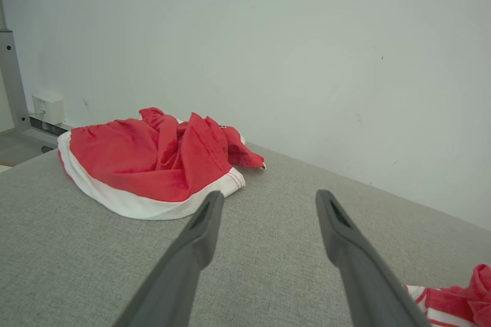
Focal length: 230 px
Getting the small white box near (47, 101) to the garment near (147, 163) means moving it which way on screen, right or left? Format: JSON
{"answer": "right"}
What vertical direction in the picture is the small white box near (47, 101) from the garment near (147, 163), up or down? Format: JSON
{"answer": "up"}
Is the small white box near (47, 101) broader than 300 mm? Format: JSON
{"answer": false}
For the small white box near (47, 101) to reach the garment near (147, 163), which depth direction relative to the camera is needed: farther or closer? Format: JSON
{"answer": "closer"}
